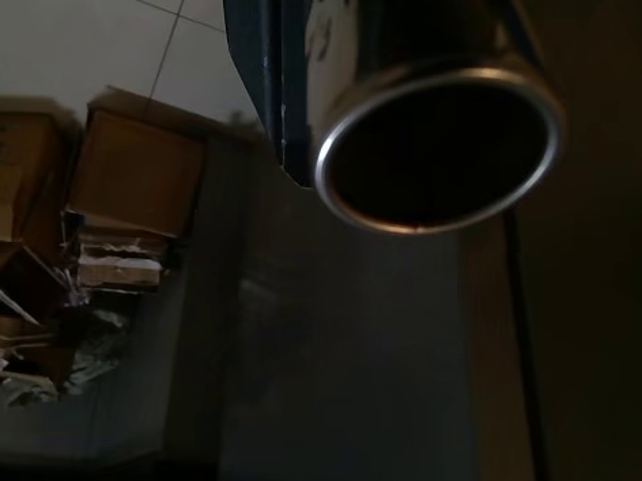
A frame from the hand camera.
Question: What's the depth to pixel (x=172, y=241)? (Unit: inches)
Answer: About 44.6 in

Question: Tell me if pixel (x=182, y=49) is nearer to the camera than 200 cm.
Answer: Yes

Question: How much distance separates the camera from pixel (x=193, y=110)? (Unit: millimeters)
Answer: About 1175 mm

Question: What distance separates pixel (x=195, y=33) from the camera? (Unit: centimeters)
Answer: About 98.5 cm

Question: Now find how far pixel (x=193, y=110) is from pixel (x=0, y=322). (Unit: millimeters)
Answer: About 639 mm

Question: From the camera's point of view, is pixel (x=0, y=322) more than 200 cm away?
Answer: No

